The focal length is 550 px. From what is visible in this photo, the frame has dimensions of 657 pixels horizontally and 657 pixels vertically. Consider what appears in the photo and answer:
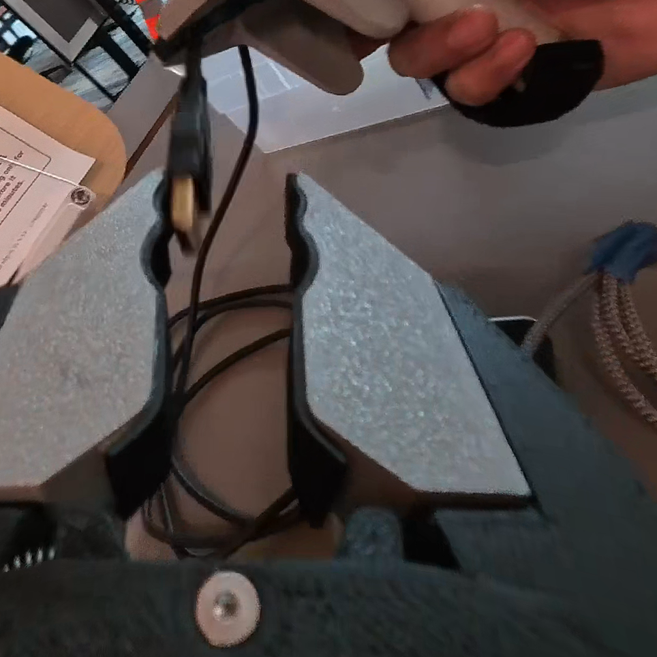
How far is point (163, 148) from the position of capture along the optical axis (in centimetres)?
50.8

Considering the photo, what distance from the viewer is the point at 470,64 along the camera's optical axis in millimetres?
201

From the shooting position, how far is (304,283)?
0.317 ft

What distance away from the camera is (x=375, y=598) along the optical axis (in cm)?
5.8

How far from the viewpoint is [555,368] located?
226mm

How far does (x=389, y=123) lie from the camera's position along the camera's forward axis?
34.9cm

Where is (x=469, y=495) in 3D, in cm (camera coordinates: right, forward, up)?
(1.5, 7.1, -1.8)

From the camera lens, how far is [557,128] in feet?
0.923

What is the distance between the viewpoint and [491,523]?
0.070 metres

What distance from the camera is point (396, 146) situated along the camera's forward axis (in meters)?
0.334
